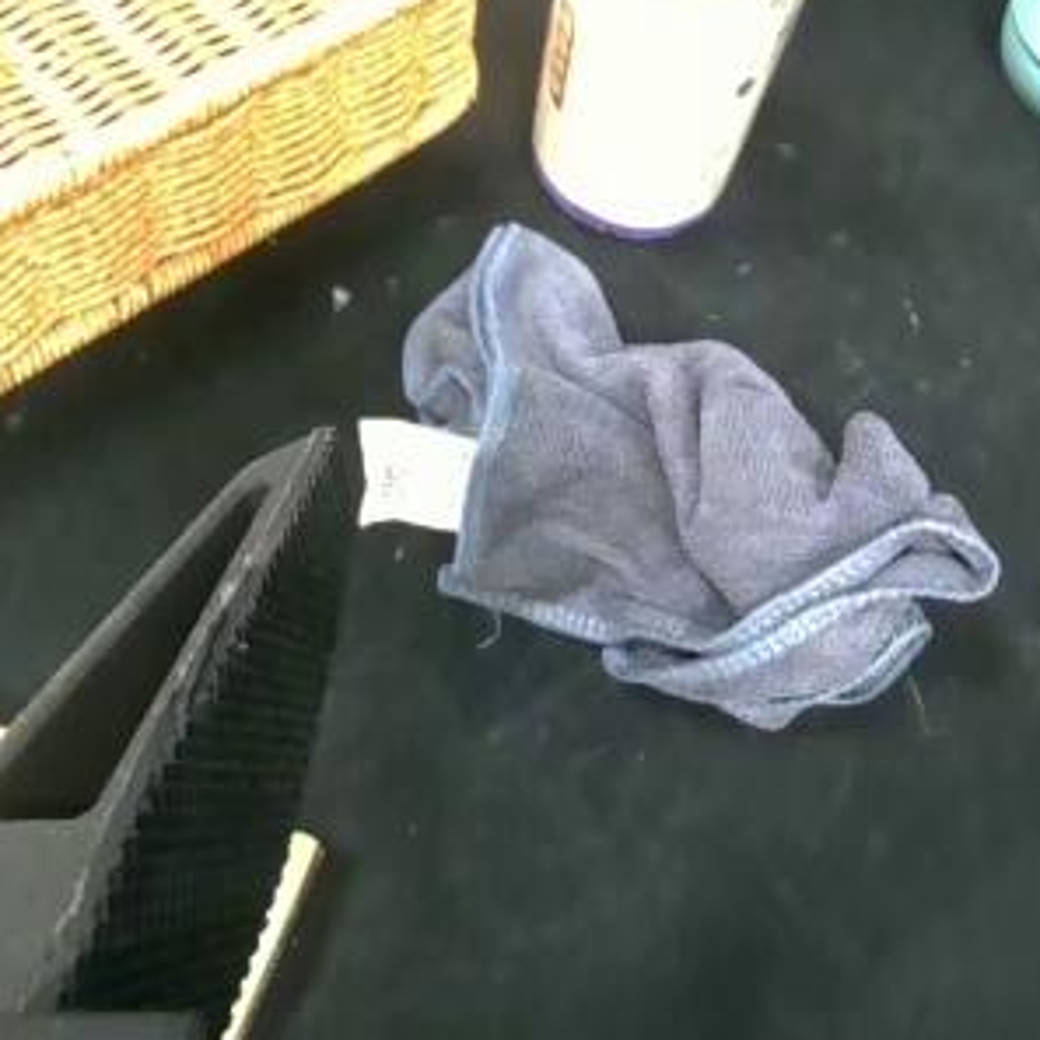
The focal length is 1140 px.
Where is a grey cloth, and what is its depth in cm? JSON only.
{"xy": [674, 534], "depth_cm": 27.9}
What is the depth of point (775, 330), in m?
0.352
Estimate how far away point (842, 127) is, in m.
0.390
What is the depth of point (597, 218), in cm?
34.9
